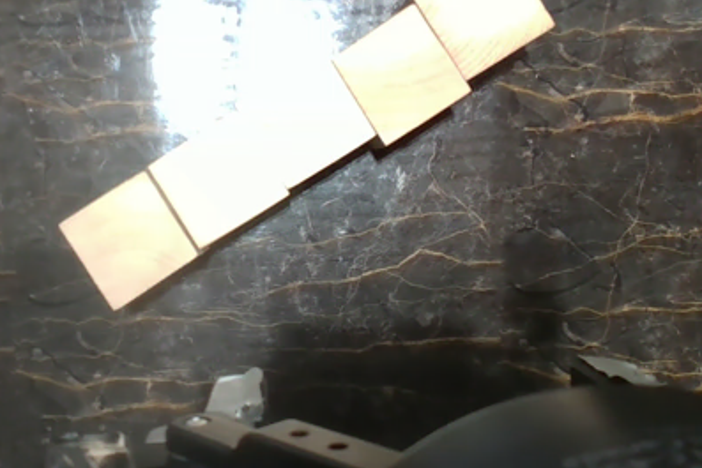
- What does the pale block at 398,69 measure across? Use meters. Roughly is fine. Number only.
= 0.05
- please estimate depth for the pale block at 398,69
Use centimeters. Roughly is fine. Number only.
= 37
